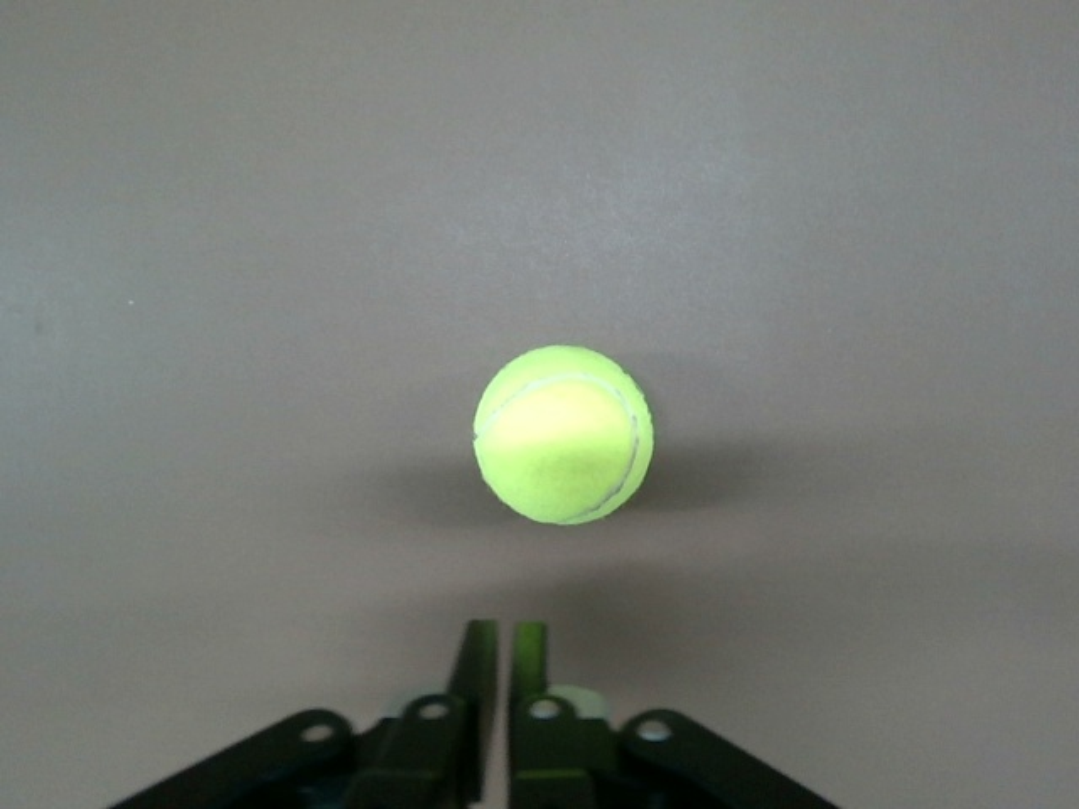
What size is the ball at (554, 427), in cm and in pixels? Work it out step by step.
Actual size ≈ 6.4 cm
Opposite edges: (499, 372), (626, 499)
Size in the image = √((626 − 499)² + (499 − 372)²) = 180 px
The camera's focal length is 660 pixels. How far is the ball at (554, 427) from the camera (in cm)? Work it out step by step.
Distance = focal length × actual size ÷ size in the image = 660 × 6.4 ÷ 180 = 23.5 cm
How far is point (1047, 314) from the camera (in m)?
0.252
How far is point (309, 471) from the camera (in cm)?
28.6
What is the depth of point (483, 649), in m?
0.148
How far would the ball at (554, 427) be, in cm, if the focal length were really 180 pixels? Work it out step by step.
Distance = focal length × actual size ÷ size in the image = 180 × 6.4 ÷ 180 = 6.4 cm
